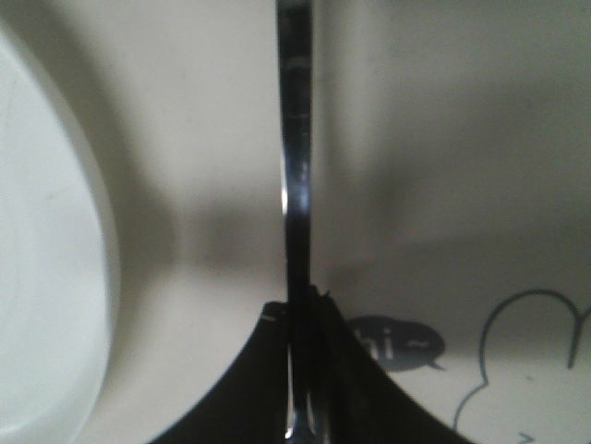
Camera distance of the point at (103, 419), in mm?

Somewhere near 157mm.

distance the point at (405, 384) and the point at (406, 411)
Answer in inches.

Roughly 2.9in.

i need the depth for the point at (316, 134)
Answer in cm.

Maybe 12.0cm.

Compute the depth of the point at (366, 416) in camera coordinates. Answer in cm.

6.7cm or so.

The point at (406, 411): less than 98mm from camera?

Yes.

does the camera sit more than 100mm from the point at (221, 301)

Yes.

